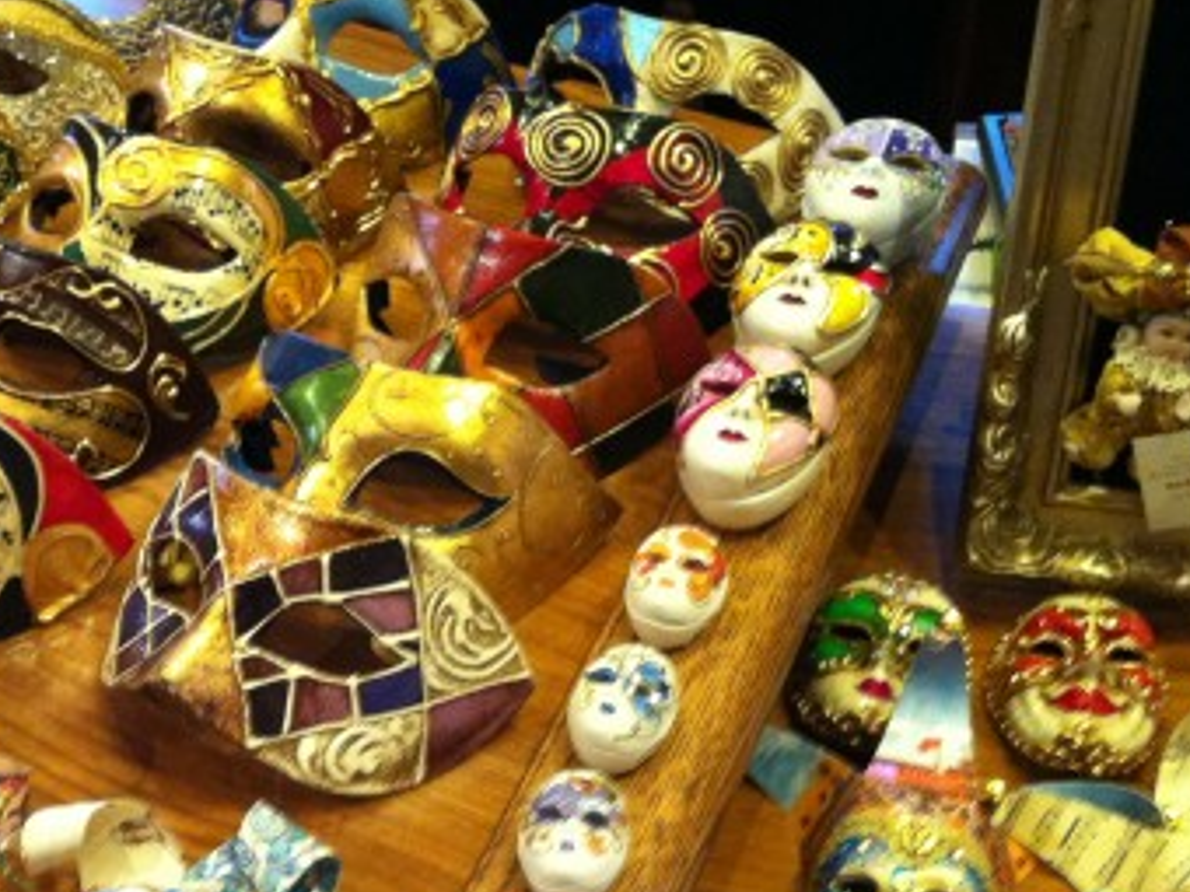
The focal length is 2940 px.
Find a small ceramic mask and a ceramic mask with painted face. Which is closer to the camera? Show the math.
Small ceramic mask: pixel (1079, 687), depth ≈ 120.3 cm
Ceramic mask with painted face: pixel (572, 841), depth ≈ 107.6 cm
Depths: 107.6 < 120.3
Closer: ceramic mask with painted face
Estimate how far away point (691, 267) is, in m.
1.332
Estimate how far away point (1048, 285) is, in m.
1.175
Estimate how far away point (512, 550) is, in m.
1.226
